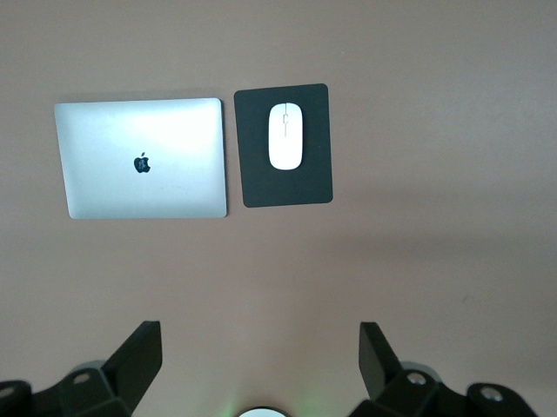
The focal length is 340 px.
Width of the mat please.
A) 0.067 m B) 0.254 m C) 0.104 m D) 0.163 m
D)
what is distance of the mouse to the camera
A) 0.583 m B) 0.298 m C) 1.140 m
A)
